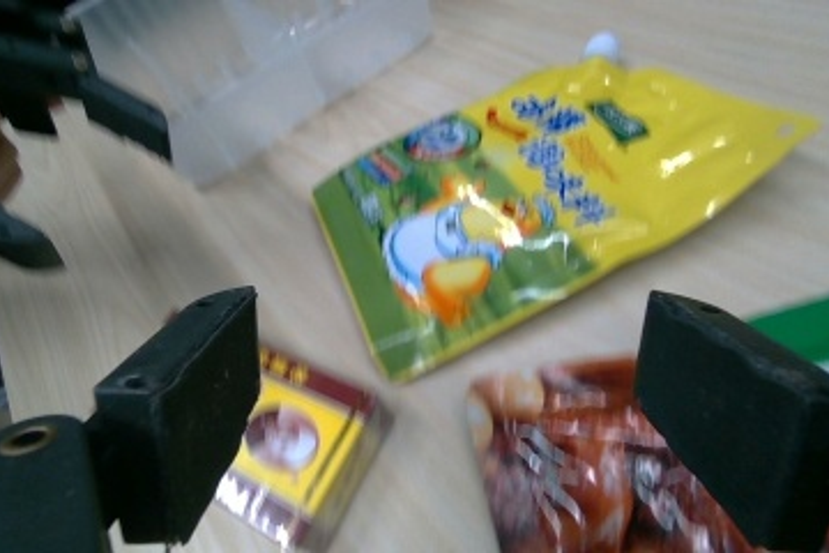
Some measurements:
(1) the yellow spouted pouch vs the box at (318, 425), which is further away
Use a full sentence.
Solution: Of the yellow spouted pouch and the box at (318, 425), the more distant from the viewpoint is the yellow spouted pouch.
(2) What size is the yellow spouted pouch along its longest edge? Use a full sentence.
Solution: The object referred to as the yellow spouted pouch is roughly 20.3 cm long.
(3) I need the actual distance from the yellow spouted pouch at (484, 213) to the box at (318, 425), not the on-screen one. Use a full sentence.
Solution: The distance separating the yellow spouted pouch at (484, 213) and the box at (318, 425) is roughly 11.7 cm.
